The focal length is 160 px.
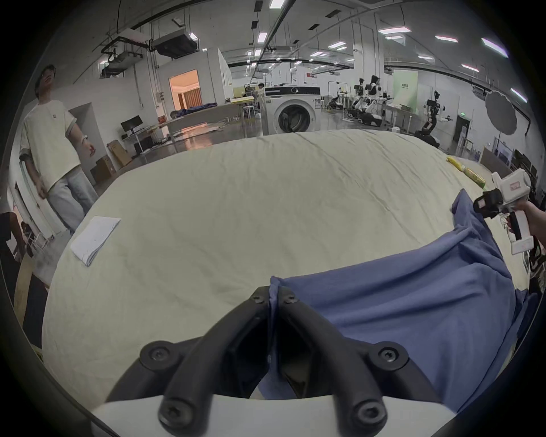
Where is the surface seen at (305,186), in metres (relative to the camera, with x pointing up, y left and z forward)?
(0.070, -0.068, 0.335)

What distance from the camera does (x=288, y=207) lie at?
288 mm

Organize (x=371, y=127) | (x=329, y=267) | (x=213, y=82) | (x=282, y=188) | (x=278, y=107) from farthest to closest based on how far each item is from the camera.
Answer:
(x=213, y=82), (x=371, y=127), (x=278, y=107), (x=282, y=188), (x=329, y=267)

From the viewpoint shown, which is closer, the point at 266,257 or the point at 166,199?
the point at 266,257

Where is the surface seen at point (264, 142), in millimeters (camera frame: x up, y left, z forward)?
(310, 36, 603)

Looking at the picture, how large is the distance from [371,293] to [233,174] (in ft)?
1.277

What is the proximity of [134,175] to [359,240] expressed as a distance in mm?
862

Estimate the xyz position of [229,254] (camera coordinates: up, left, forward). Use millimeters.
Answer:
(-51, 63, 221)

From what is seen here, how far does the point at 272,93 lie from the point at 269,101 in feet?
0.298

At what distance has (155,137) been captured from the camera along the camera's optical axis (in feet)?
13.764

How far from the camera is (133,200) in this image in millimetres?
368

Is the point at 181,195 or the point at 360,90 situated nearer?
the point at 181,195

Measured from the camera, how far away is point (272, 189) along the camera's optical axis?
33.4cm

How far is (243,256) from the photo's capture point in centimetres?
21.8

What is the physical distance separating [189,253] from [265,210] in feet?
0.481

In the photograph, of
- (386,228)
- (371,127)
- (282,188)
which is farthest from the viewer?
(371,127)

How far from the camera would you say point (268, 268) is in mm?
202

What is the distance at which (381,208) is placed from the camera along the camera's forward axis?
267 millimetres

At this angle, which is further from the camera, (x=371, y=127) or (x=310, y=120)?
(x=371, y=127)

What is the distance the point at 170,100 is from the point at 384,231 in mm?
7248

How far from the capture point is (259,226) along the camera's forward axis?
0.258m

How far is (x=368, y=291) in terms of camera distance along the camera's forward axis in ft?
0.530

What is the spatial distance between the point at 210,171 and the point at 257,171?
14.7 cm
